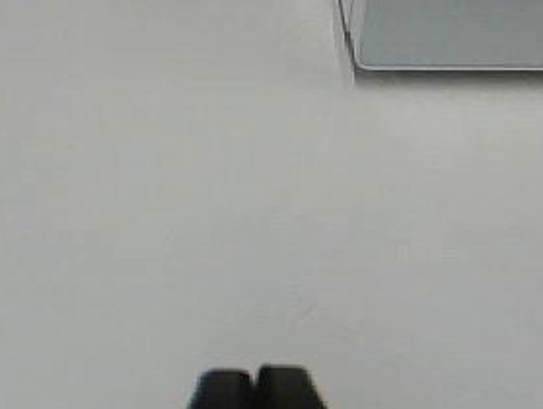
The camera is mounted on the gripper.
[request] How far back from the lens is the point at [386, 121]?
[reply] 0.521 m
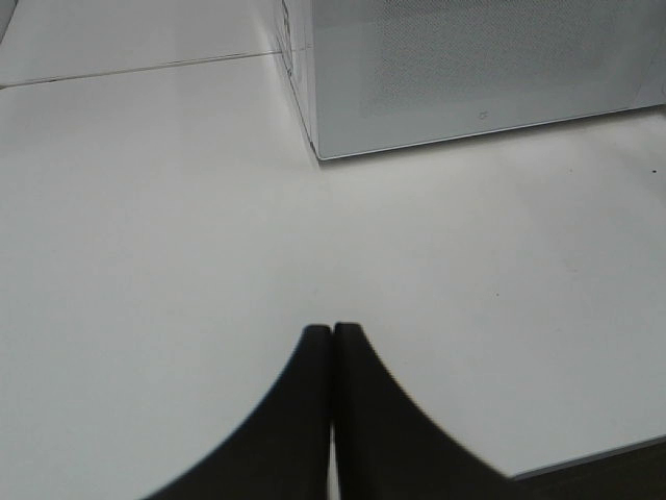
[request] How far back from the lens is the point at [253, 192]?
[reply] 0.524 m
